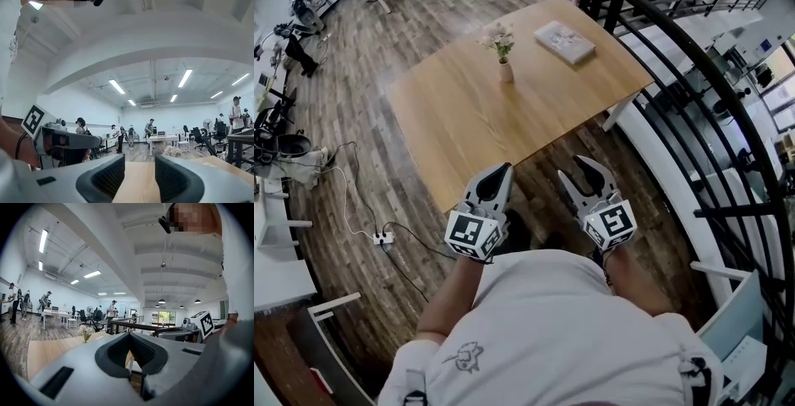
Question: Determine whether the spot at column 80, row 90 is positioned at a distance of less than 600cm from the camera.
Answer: yes

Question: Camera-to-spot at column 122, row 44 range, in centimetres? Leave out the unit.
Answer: 112

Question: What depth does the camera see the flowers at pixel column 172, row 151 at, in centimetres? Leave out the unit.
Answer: 47

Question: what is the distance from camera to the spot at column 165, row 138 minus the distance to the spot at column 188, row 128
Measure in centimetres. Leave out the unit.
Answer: -194

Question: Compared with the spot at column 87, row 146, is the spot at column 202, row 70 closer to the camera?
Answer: no

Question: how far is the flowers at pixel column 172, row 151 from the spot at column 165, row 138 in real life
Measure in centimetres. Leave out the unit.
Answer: 280

